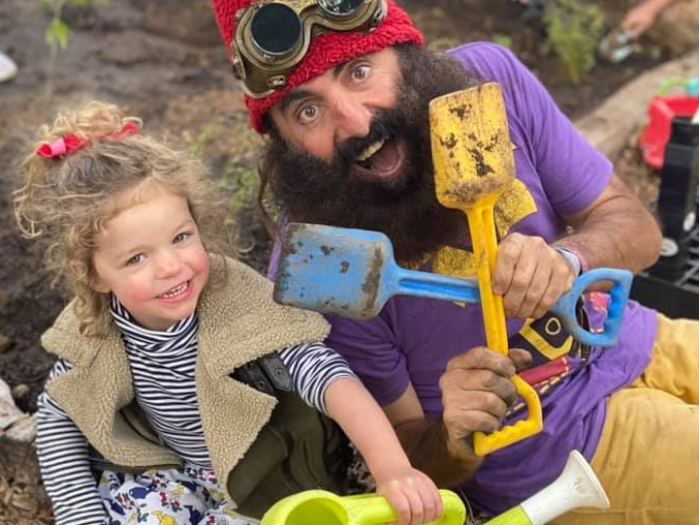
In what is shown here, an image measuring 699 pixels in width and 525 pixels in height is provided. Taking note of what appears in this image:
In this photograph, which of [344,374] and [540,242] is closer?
[540,242]

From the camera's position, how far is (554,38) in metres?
4.32

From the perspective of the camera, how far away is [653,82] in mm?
4143

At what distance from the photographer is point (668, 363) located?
7.31ft

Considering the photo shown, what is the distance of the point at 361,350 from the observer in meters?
2.05

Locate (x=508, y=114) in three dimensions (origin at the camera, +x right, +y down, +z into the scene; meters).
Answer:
(0.32, -0.30, 2.08)

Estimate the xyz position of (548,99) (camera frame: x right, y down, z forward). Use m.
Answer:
(0.42, -0.34, 2.19)

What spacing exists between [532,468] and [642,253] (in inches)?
19.7

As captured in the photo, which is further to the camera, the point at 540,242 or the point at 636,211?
the point at 636,211

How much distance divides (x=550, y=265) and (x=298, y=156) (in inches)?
24.7

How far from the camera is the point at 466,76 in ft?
6.68

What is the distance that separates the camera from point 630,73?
4.48 metres

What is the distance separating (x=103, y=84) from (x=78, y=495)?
2418mm

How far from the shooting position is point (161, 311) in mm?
1931

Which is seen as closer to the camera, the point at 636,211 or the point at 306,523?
the point at 306,523

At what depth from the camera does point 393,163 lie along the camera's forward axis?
1944 mm

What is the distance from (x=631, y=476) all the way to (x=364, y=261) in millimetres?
852

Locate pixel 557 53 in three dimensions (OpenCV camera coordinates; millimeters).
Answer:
(918, -925, 4597)

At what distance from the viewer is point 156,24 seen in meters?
4.74

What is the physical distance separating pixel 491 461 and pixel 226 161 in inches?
63.7

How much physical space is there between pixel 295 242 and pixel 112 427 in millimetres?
739
